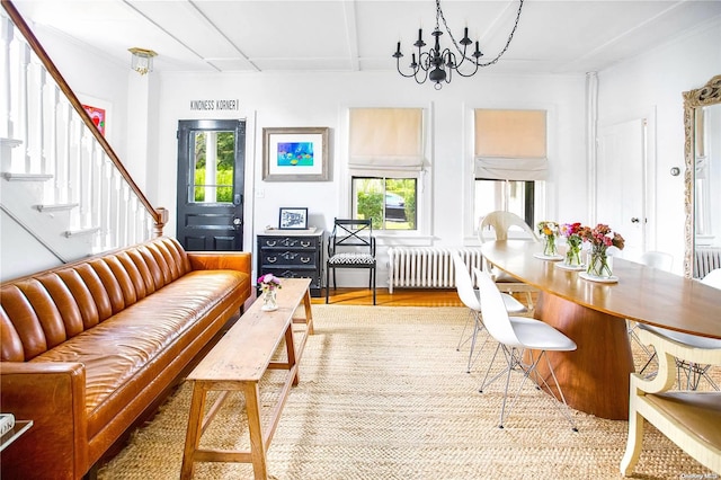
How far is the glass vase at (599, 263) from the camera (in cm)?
224.2
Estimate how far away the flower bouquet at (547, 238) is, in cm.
284.4
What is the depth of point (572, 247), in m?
2.476
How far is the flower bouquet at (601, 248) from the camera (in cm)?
221.7
